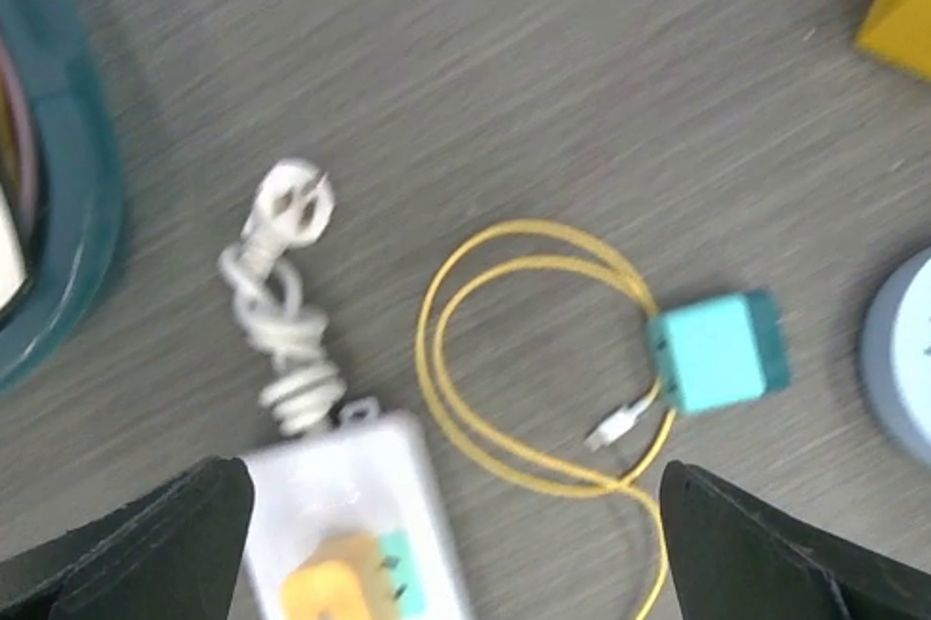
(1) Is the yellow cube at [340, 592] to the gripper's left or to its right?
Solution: Easy: left.
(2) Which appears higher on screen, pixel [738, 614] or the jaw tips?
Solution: In the camera image, the jaw tips appear higher than pixel [738, 614].
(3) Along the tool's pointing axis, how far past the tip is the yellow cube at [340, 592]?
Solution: 2.6 cm in the pointing direction.
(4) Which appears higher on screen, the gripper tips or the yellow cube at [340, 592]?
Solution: In the picture, the gripper tips appear higher than the yellow cube at [340, 592].
